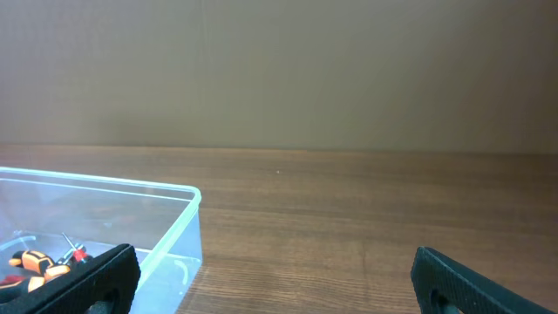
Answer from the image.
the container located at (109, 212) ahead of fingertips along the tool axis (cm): 23.0
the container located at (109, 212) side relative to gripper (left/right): left
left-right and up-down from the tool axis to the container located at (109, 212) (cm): 22.0 to the left, then 14.8 down
